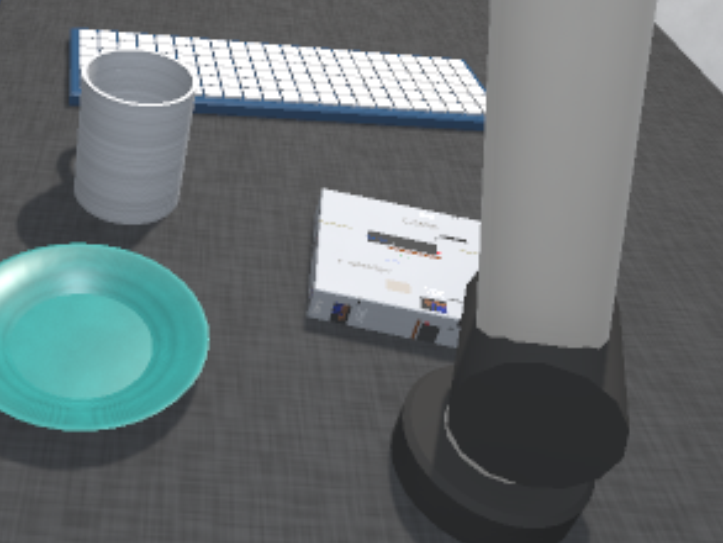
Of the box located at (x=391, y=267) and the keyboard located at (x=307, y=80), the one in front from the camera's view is the box.
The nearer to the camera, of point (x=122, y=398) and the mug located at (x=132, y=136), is point (x=122, y=398).
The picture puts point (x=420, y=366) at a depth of 24.3 in.
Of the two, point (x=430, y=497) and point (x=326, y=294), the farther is point (x=326, y=294).
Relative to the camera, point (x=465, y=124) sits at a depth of 34.5 in.
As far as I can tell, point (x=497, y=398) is 18.1 in from the camera.
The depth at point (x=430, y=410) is 21.3 in.
